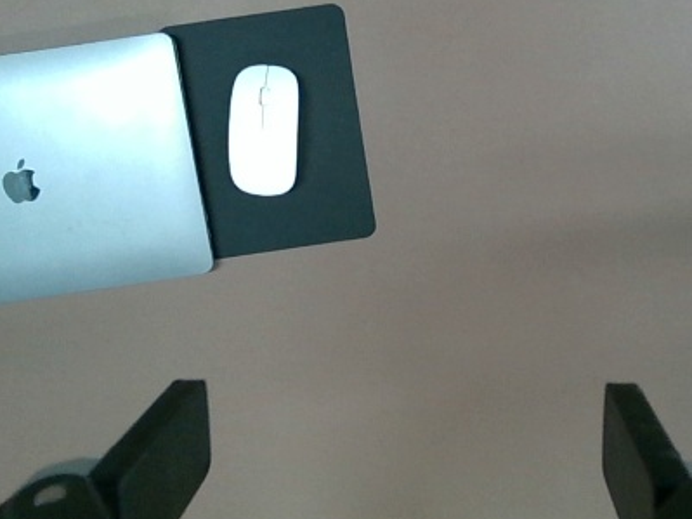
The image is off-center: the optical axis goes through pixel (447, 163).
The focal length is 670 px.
Query: Find the closed silver laptop in the camera frame (x right, y down, z forward) and report its coordinates in millimeters.
Result: (-346, 9, 575)
Query: Determine the vector, in millimeters, from the camera's origin to the white mouse, with components along x right, y down, z forward.
Result: (-156, -28, 572)
